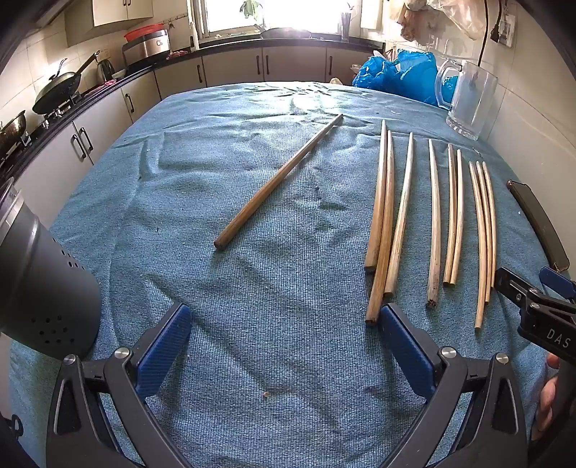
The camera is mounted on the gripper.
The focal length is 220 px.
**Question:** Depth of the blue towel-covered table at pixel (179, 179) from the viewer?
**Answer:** about 17.9 centimeters

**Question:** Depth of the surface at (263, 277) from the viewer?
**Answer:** about 12.6 centimeters

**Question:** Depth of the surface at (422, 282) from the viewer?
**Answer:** about 12.2 centimeters

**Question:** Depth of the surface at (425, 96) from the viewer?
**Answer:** about 42.8 centimeters

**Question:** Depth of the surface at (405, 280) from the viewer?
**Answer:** about 12.3 centimeters

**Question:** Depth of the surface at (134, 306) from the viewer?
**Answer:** about 11.0 centimeters

